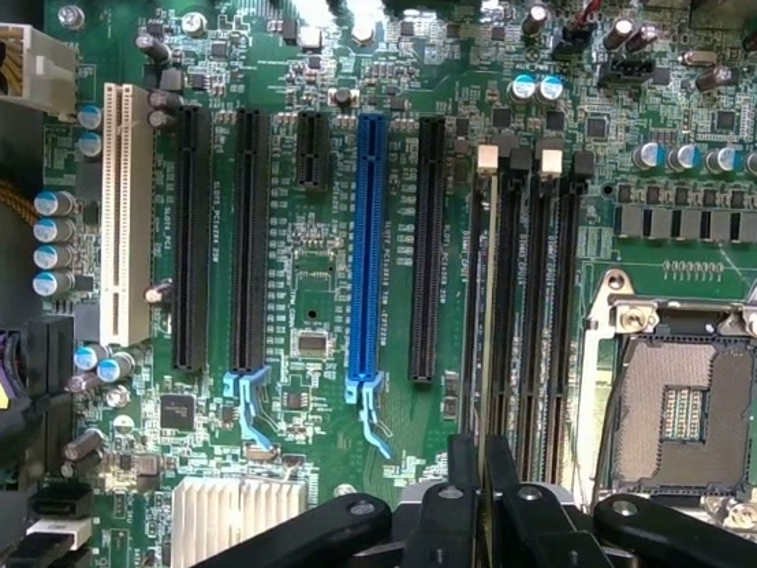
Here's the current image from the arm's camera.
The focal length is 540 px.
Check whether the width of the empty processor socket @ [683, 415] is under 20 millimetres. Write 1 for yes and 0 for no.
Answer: 0
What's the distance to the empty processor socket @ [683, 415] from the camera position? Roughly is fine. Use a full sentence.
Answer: Seen from the camera, the empty processor socket @ [683, 415] lies at a depth of 0.19 metres.
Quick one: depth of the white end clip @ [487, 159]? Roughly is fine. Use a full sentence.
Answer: The distance between the lens and the white end clip @ [487, 159] is 0.17 metres.
